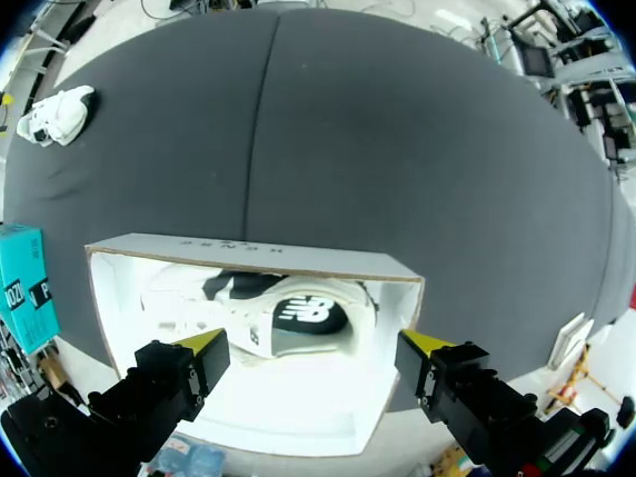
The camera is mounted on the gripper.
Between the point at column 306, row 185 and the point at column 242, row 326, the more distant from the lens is the point at column 306, row 185.
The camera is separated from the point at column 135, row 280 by 28 centimetres.
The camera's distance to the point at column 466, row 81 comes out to 26 centimetres.
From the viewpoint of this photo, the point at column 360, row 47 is 25 centimetres away.
